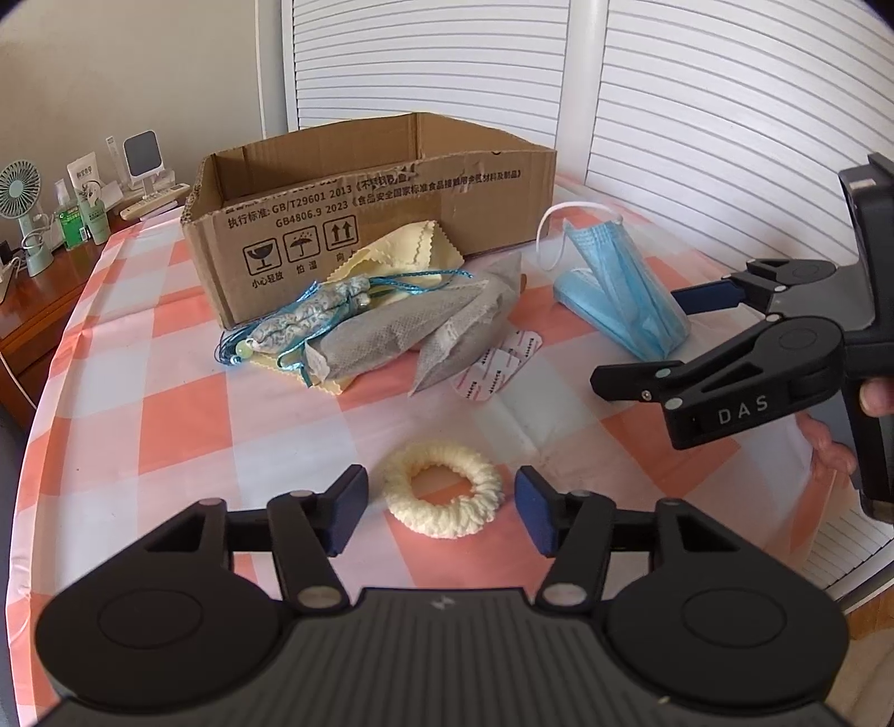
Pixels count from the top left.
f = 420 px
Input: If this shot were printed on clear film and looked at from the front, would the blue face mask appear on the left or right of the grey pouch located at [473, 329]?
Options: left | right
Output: right
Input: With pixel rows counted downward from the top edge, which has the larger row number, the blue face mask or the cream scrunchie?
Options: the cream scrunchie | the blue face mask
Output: the cream scrunchie
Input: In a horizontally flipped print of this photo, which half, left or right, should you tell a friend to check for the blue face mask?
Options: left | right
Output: left
